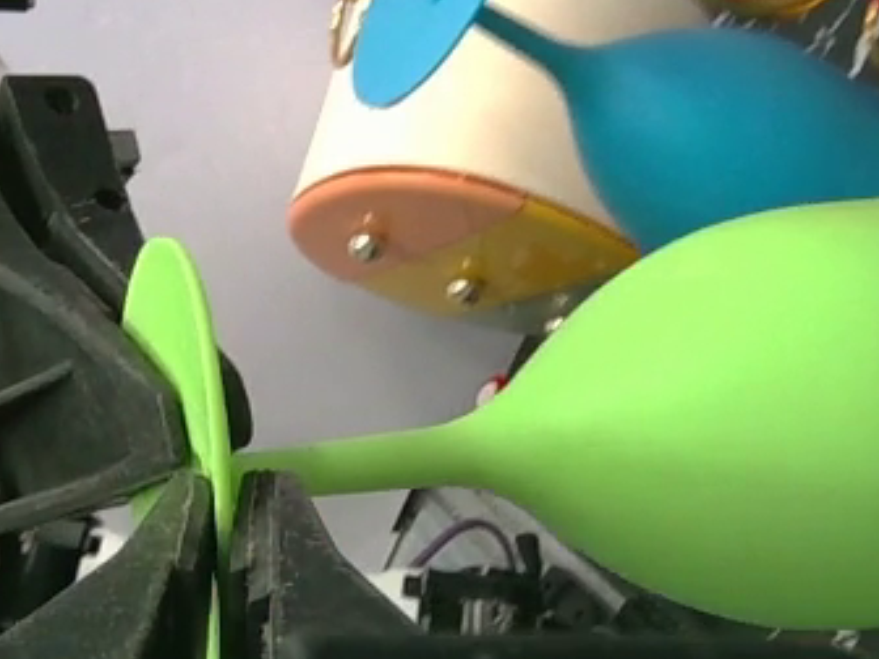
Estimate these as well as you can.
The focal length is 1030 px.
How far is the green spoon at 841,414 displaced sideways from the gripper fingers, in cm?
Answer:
9 cm to the right
